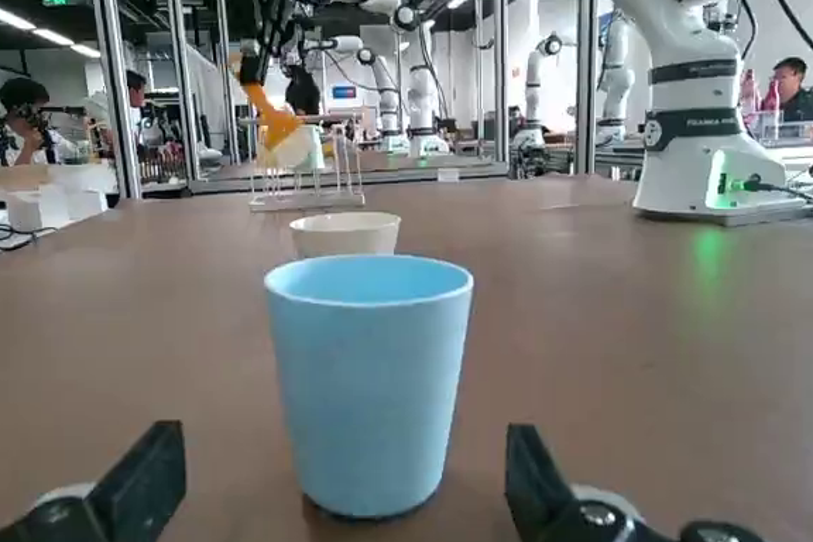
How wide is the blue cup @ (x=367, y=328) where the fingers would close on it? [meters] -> 0.064 m.
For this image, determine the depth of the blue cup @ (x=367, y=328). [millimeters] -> 172 mm.
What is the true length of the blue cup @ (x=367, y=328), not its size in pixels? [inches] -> 4.0 in.
